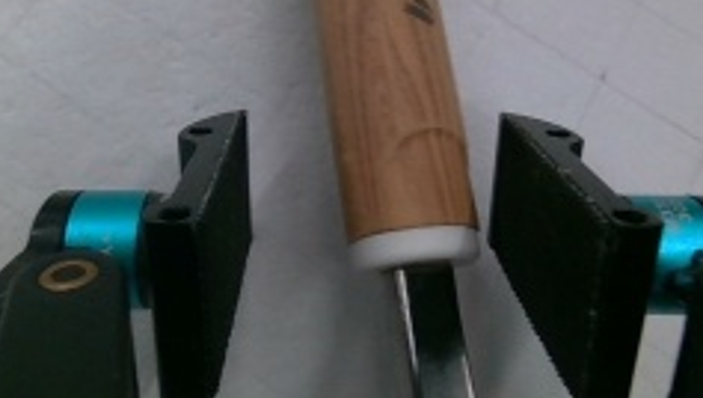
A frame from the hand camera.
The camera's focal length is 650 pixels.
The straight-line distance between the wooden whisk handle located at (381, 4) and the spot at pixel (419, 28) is 7 millimeters.
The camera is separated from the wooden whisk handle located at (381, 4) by 96 millimeters.
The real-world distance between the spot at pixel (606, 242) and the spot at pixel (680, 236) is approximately 14 millimeters.
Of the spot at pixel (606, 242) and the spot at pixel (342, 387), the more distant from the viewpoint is the spot at pixel (342, 387).
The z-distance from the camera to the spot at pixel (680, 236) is 77 millimeters.
